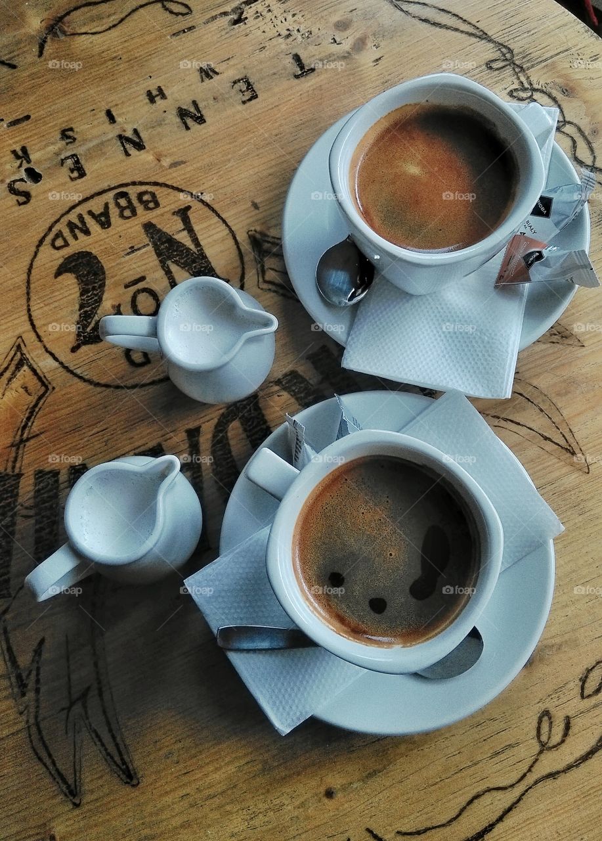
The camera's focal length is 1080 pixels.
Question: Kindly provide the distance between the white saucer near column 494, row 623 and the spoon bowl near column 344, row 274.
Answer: 17.5 centimeters

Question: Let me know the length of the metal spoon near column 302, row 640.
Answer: 11.8 centimeters

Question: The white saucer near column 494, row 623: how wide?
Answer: 15.5 centimeters

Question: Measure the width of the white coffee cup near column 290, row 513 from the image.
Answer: 9.3 centimeters

